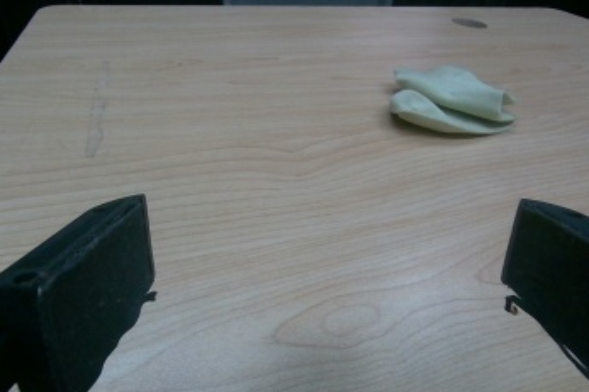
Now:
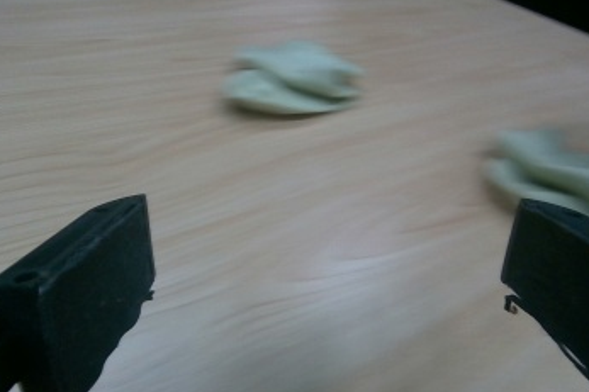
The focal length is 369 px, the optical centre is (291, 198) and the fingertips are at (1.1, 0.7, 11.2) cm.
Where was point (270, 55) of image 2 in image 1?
[423, 77]
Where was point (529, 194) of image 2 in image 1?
out of view
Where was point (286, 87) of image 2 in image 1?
[443, 108]
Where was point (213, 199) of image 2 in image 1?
[391, 201]
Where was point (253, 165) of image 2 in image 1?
[424, 175]
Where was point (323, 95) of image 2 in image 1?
[484, 118]
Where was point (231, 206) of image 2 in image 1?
[410, 209]
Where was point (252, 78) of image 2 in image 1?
[412, 97]
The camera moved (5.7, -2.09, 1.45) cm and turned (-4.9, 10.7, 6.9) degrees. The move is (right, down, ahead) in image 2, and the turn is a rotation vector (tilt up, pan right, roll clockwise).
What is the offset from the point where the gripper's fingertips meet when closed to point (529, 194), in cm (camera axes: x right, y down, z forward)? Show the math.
Same point in image 1: out of view, so can't triangulate
Estimated depth ≈ 21.7 cm
Right of the camera = (x − centre x) × depth ÷ focal length = (529 − 291) × 21.7 ÷ 369 = 14.0 cm
Down from the camera = (y − centre y) × depth ÷ focal length = (194 − 198) × 21.7 ÷ 369 = -0.2 cm
From the fingertips = (right, down, depth) − fingertips = (14.0, -0.2, 21.7) − (1.1, 0.7, 11.2) = (12.9, -0.9, 10.5) cm
Between the fingers? no
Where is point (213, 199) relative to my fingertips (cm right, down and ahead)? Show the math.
Same point in image 1: (391, 201)
Lens distortion: small
With the camera's turn undone = (391, 201) rotated by (4.9, -10.7, -6.9) degrees = (318, 162)
Parallax in x = 318 − 213 = 105 px
Pixels from centre = 318 − 291 = 27 px
Depth = (focal length × move right − pixels from centre × move ahead) ÷ parallax = (369 × 5.7 − 27 × 1.45) ÷ 105 = (2103.3 − 39.15) ÷ 105 = 2064.15 ÷ 105 = 19.7 cm
Right of the camera = (x − centre x) × depth ÷ focal length = (213 − 291) × 19.7 ÷ 369 = -4.2 cm
Down from the camera = (y − centre y) × depth ÷ focal length = (199 − 198) × 19.7 ÷ 369 = 0.1 cm
From the fingertips = (right, down, depth) − fingertips = (-4.2, 0.1, 19.7) − (1.1, 0.7, 11.2) = (-5.3, -0.6, 8.5) cm
Between the fingers? no
